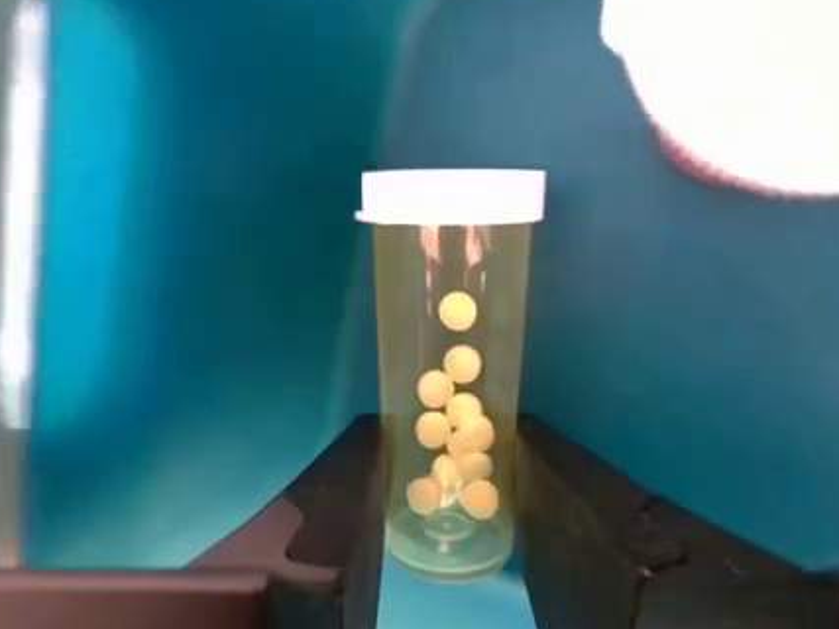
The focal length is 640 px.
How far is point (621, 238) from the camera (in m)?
0.102
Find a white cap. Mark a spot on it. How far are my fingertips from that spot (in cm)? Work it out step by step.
Where the fingertips would meet: pixel (440, 438), depth ~ 10.9 cm
White cap: pixel (413, 197), depth ~ 7.9 cm
Ahead = object depth - fingertip depth = 7.9 - 10.9 = -3.0 cm
Right of the fingertips ~ -0.6 cm
Down from the fingertips ~ -3.5 cm
Total distance = sqrt(ahead**2 + right**2 + down**2) = sqrt((-3.0)**2 + (-0.6)**2 + (-3.5)**2) = 4.6 cm
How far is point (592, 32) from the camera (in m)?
0.097
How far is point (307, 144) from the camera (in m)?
0.096
